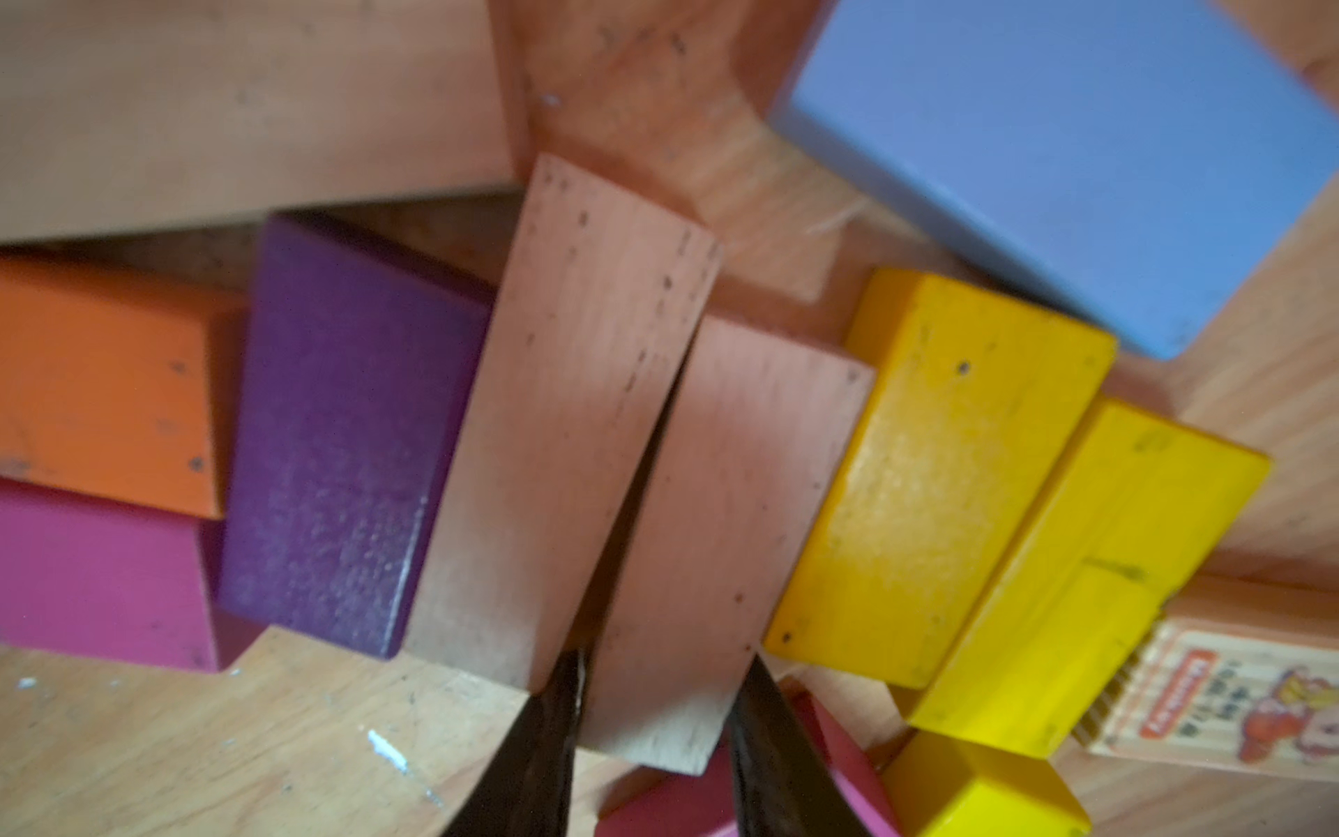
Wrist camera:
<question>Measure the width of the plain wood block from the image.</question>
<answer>around 0.025 metres</answer>
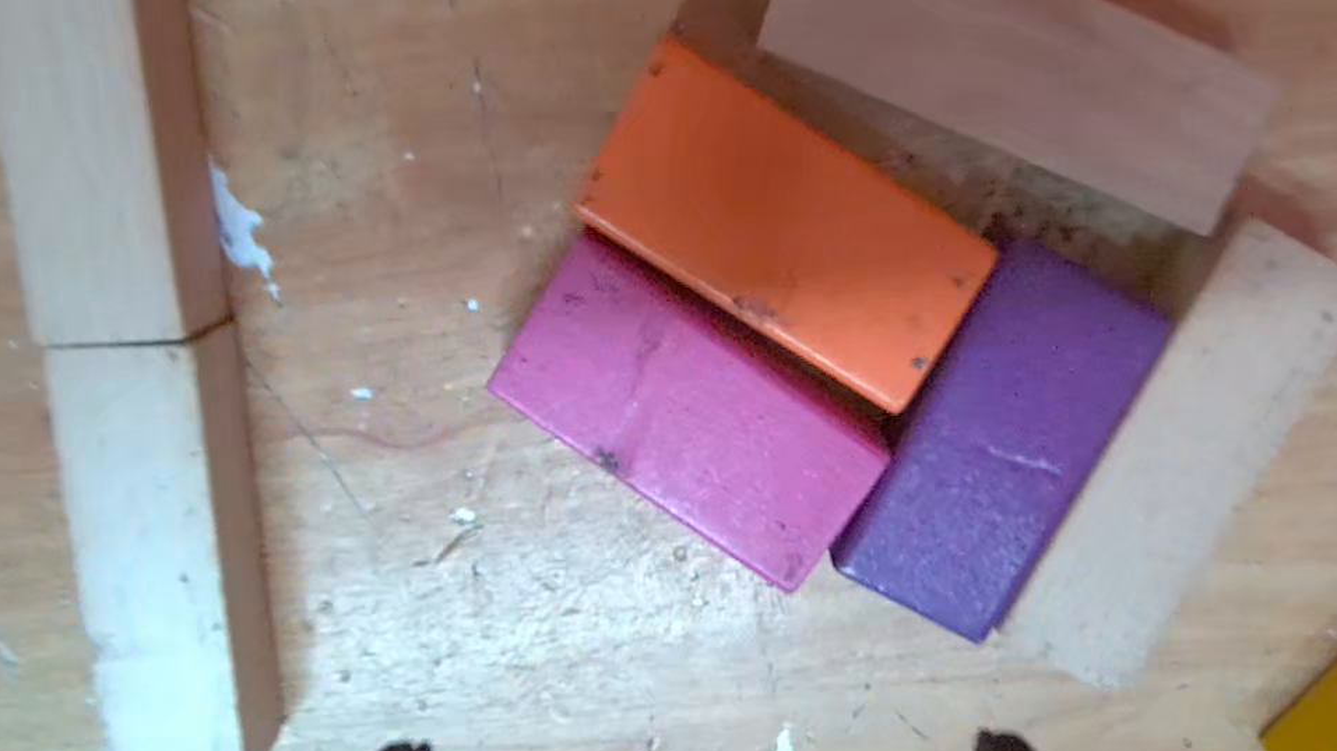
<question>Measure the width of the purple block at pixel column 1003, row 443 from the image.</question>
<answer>around 0.031 metres</answer>
